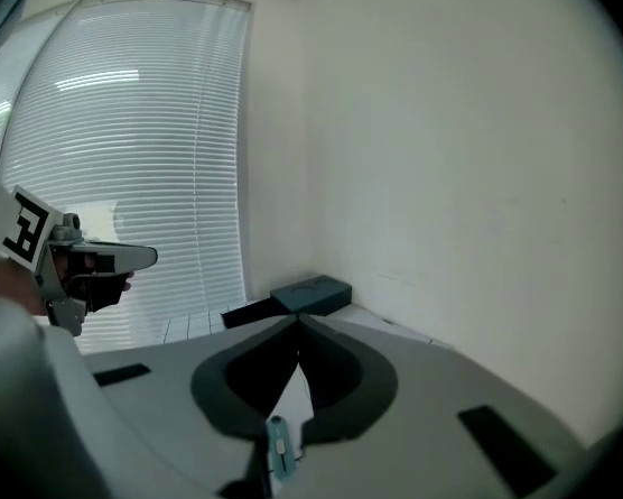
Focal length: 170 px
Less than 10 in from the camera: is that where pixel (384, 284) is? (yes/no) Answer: No
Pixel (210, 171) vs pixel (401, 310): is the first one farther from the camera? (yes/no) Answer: Yes
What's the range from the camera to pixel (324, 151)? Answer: 22.3 in
